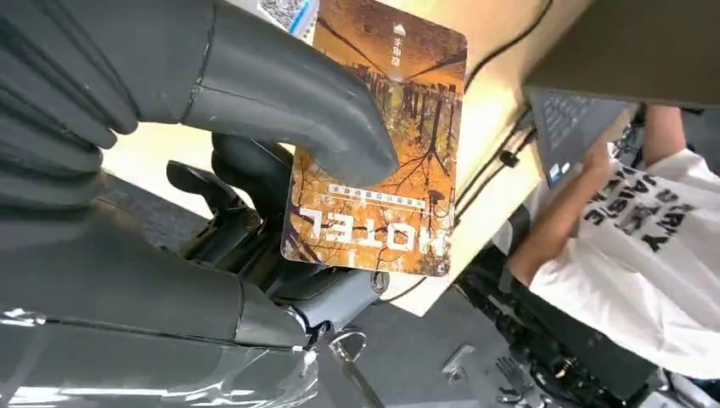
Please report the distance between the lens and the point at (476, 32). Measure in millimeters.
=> I'd estimate 358mm.
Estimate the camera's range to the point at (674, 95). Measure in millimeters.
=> It's 299mm away.
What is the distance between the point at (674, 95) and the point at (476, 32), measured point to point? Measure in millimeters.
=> About 175mm, straight-line.
